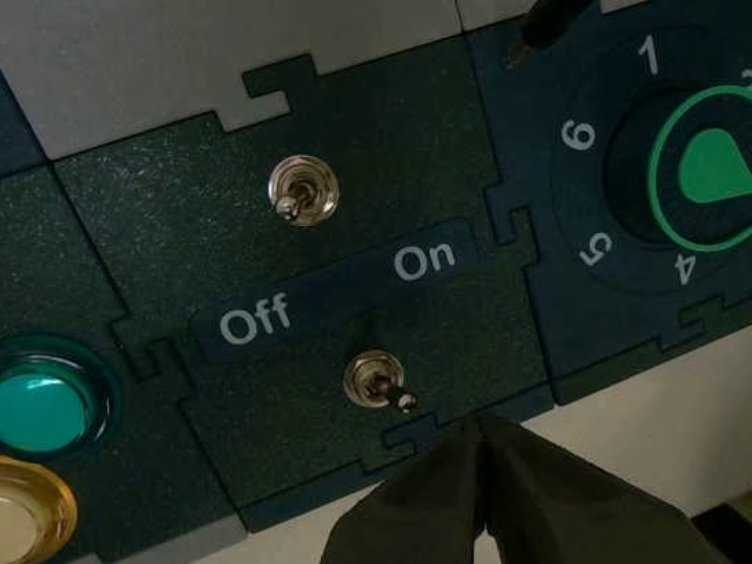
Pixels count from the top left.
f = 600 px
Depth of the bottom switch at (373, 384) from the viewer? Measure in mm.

162 mm.

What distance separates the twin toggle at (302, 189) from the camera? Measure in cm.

14.7 cm.

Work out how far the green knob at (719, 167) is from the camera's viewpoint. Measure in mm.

152 mm.

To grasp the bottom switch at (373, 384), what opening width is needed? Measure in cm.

1.7 cm.

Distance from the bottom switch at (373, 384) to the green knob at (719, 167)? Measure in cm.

10.6 cm.

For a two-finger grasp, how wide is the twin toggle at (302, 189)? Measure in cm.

1.8 cm.

